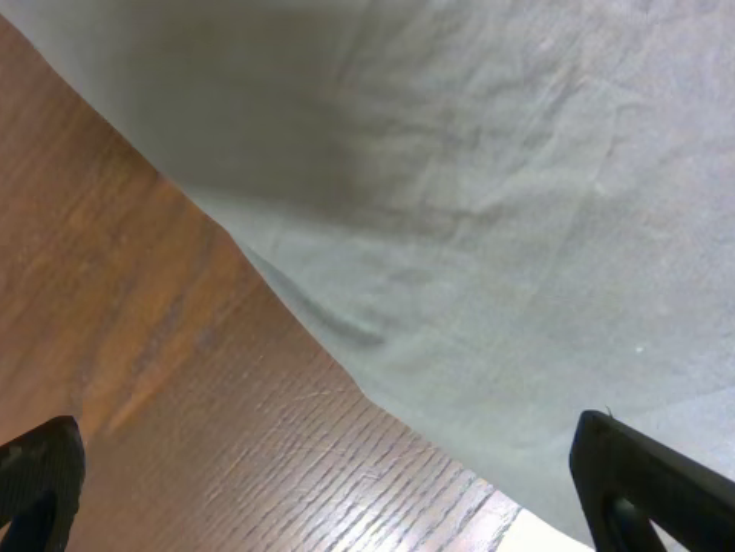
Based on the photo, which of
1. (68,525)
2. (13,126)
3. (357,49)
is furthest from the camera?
(13,126)

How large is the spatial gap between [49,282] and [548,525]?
25.3cm

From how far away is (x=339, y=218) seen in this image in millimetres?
189

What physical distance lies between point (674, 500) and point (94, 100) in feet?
0.733

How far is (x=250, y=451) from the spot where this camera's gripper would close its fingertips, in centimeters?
15.2

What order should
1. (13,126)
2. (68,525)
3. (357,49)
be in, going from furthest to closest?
(13,126), (357,49), (68,525)

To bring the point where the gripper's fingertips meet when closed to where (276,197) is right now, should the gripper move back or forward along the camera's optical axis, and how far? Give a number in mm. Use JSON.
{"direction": "forward", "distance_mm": 95}

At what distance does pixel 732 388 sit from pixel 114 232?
26.9cm

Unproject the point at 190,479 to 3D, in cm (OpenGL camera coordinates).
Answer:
(-8.5, -9.7, -23.1)

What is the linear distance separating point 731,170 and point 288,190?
170 mm

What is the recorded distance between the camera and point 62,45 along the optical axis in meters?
0.190

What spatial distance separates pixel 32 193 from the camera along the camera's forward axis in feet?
0.739

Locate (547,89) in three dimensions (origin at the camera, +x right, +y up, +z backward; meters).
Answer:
(0.067, 0.070, -0.191)

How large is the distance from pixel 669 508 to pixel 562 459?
5.49 inches

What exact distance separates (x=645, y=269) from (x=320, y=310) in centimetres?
12.5

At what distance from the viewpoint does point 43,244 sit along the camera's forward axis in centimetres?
22.6

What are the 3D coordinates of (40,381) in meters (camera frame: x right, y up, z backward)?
(-0.160, -0.052, -0.229)

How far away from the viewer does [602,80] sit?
194 millimetres

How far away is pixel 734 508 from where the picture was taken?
0.216ft

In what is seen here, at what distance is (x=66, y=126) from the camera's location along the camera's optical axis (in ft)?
0.738

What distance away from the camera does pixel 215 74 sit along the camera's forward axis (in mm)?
188

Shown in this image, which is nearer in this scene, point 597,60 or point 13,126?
point 597,60

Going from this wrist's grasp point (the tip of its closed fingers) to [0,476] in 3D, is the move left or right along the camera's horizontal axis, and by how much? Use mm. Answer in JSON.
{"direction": "left", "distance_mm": 48}

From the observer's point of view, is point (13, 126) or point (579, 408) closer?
point (579, 408)

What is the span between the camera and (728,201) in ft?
0.662

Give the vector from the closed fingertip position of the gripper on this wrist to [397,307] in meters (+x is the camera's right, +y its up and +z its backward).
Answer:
(0.020, 0.022, -0.098)

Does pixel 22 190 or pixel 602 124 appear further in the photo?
pixel 22 190
